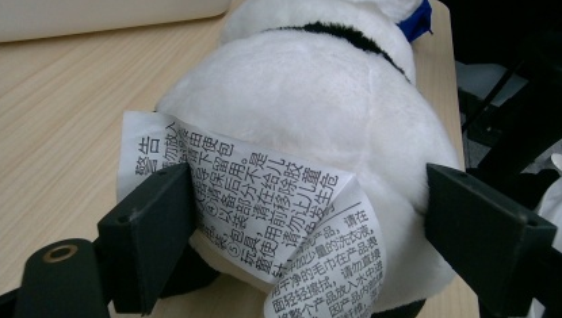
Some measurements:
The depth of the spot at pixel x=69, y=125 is 21.3cm.
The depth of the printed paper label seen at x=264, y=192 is 7.9cm.
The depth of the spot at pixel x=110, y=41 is 26.9cm.
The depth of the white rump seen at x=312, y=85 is 9.1cm.
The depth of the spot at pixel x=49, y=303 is 4.6cm.
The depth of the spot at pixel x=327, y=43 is 9.4cm.
